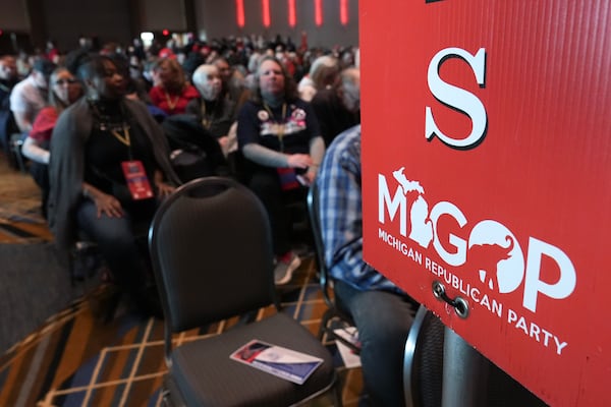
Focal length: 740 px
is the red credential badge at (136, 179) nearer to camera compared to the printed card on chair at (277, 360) no
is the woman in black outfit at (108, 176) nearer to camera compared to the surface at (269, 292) no
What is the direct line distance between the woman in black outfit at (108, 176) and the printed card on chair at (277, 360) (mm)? 1300mm
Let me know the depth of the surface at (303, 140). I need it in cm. 339.9cm
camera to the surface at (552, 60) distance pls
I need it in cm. 108.4cm
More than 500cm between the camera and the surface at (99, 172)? no
